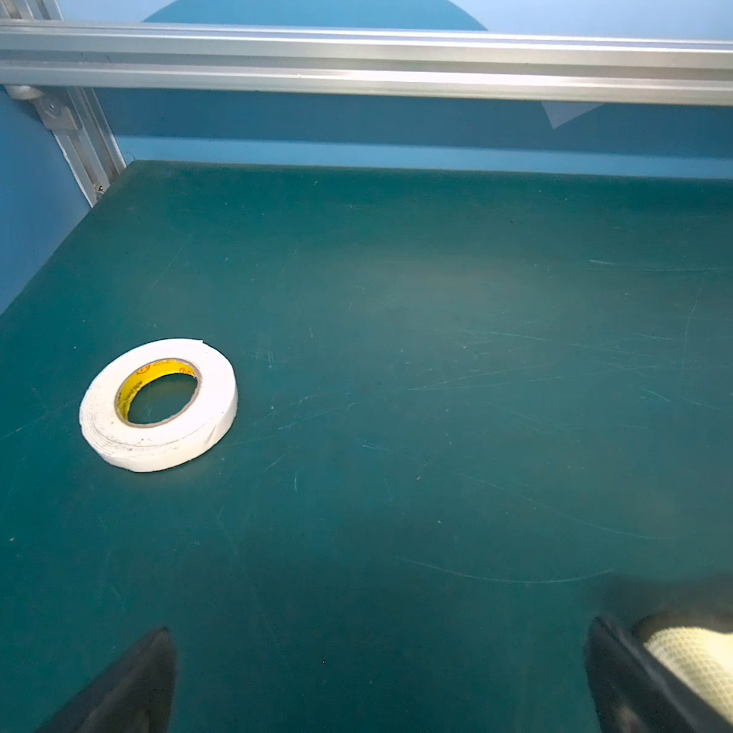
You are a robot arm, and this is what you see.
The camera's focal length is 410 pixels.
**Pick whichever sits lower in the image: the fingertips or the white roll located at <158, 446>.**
the fingertips

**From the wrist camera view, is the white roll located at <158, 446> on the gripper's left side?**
yep

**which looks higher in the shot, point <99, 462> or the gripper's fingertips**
point <99, 462>

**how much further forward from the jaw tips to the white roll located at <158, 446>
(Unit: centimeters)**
10.2

